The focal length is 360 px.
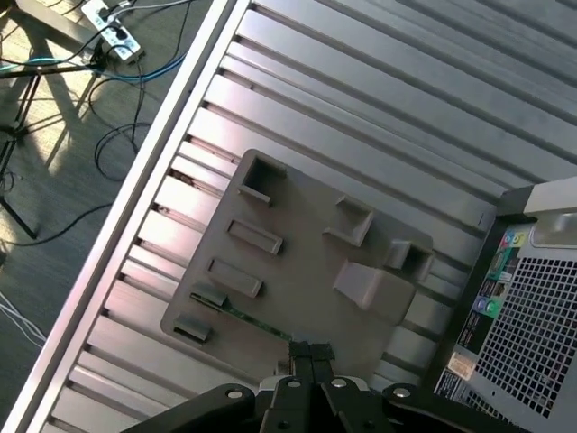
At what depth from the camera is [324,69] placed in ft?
1.25

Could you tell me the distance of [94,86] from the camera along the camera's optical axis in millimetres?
1207

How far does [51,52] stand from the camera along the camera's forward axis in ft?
3.82

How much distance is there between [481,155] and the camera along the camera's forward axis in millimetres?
382

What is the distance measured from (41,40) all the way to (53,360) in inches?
48.45

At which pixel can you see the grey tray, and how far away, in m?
(306, 257), 0.364 m

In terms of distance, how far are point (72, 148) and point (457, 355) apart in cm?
129.1

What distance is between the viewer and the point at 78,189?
1194 mm

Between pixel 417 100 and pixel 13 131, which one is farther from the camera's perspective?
pixel 13 131

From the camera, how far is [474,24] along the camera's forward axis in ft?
1.27

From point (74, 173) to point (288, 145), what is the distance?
3.577ft

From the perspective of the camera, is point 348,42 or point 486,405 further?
point 348,42

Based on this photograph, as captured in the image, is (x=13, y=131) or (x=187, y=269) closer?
(x=187, y=269)

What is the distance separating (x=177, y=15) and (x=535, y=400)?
1.41 meters

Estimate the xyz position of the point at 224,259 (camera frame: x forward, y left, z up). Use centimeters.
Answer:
(36.0, 6.3, -3.8)

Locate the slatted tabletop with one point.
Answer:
(379,100)

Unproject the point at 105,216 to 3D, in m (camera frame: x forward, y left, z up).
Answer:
(1.194, 0.611, 0.016)

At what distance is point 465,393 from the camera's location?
0.31m

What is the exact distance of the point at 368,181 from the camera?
37.7 centimetres
